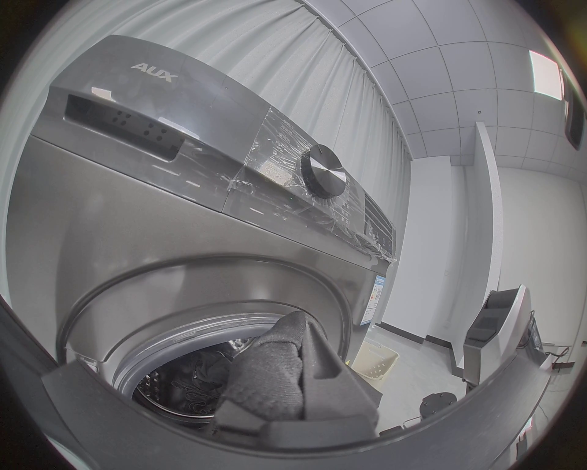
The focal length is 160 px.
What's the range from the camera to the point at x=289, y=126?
15 cm, roughly.
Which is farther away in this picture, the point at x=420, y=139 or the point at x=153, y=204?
The point at x=420, y=139 is further away.
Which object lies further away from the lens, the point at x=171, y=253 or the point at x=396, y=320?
The point at x=396, y=320 is the farther one.
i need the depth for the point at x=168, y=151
It's 9 cm away.
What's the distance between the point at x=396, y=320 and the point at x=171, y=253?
It's about 266 cm.
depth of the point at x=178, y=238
Approximately 10 cm.
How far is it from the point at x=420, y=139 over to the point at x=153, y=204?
319 cm
